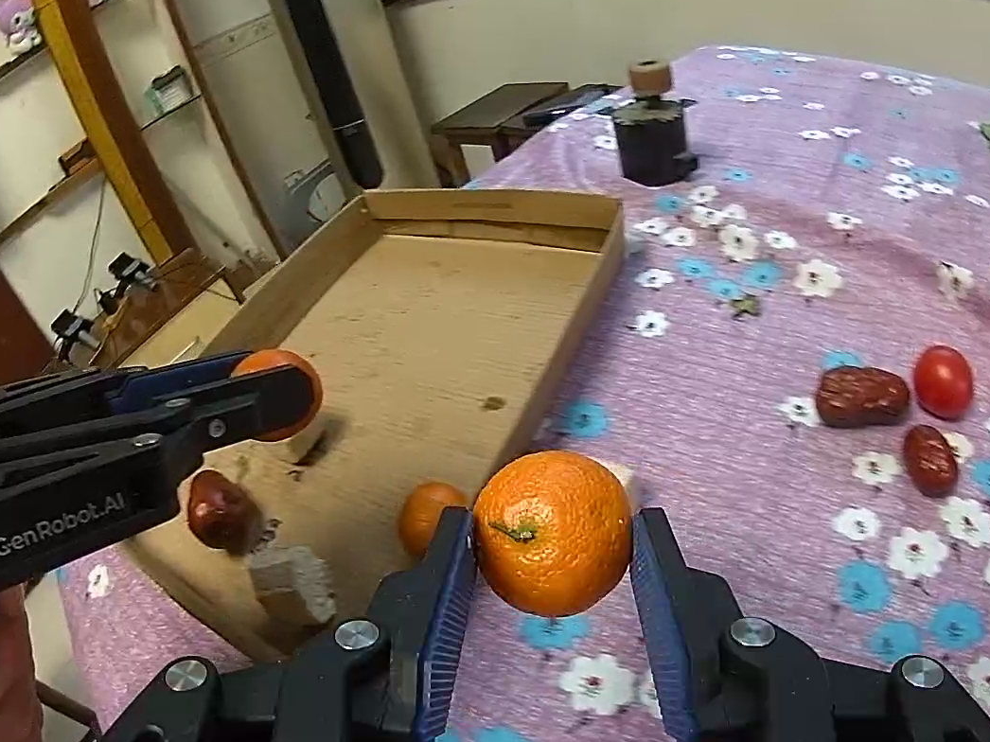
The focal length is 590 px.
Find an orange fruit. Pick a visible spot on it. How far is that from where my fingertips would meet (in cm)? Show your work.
Where the fingertips would meet: pixel (553, 534), depth ≈ 12.9 cm
Orange fruit: pixel (552, 514), depth ≈ 11.2 cm
Ahead = object depth - fingertip depth = 11.2 - 12.9 = -1.7 cm
Right of the fingertips ≈ 0.0 cm
Down from the fingertips ≈ -0.9 cm
Straight-line distance = √(ahead² + right² + down²) = √((-1.7)² + 0.0² + (-0.9)²) = 1.9 cm
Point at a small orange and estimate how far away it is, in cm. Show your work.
Location: (420, 505)
Opposite edges: (400, 541), (451, 486)
Apparent span = √((451 - 400)² + (541 - 486)²) = 75 px
Physical span ≈ 2.9 cm
Distance = focal length × physical span / apparent span = 590 × 2.9 / 75 = 22.8 cm
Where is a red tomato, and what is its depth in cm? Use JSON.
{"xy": [941, 377], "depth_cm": 21.2}
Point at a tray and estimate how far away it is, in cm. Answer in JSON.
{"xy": [441, 313], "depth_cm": 34.4}
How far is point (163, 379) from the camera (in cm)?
16.4
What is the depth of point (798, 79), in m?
0.556
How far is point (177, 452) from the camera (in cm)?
11.7
